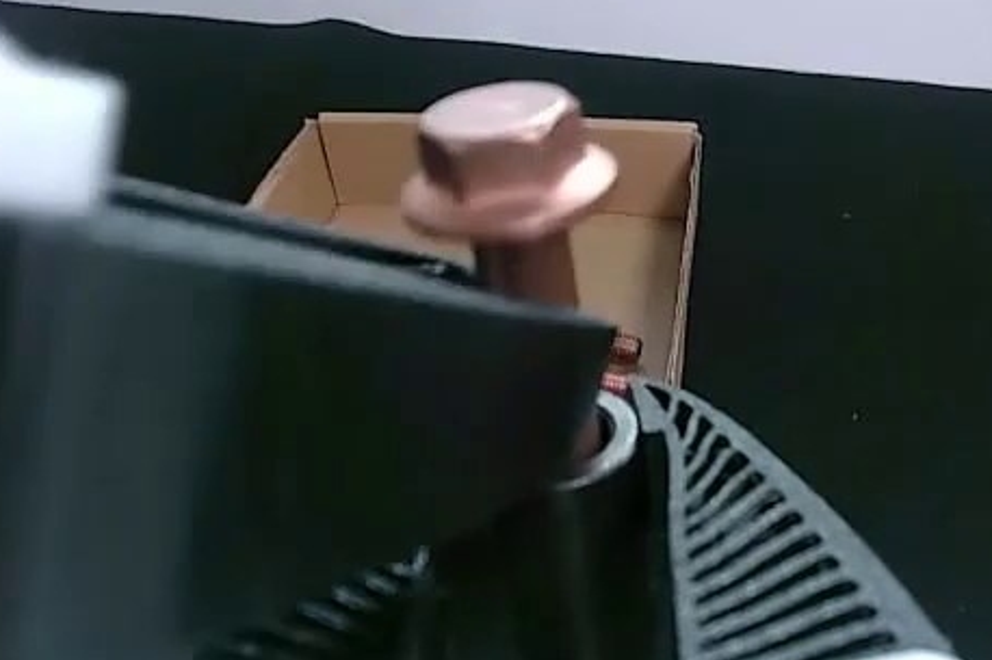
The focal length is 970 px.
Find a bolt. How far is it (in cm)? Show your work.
Pixel: (510, 176)
Edges: (418, 154), (591, 208)
Size in pixels = sqrt((591 - 418)**2 + (208 - 154)**2) = 181 px
Real size ~ 1.6 cm
Depth = focal length * real size / size in pixels = 970 * 1.6 / 181 = 8.6 cm
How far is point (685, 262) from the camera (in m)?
0.341
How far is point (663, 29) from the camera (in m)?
0.485
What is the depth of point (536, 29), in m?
0.503
